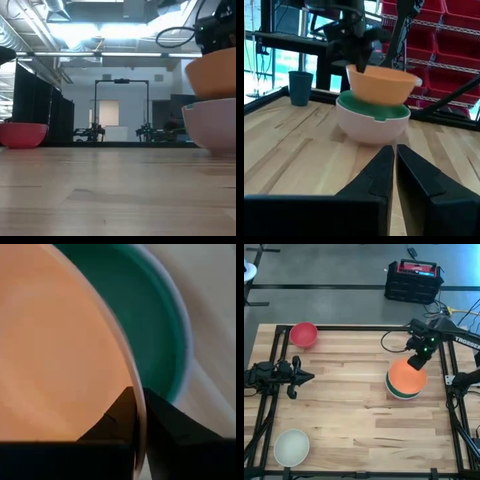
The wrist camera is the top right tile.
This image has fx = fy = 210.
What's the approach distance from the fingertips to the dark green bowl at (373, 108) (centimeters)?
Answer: 36.4 cm
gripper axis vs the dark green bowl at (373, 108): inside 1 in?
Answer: no
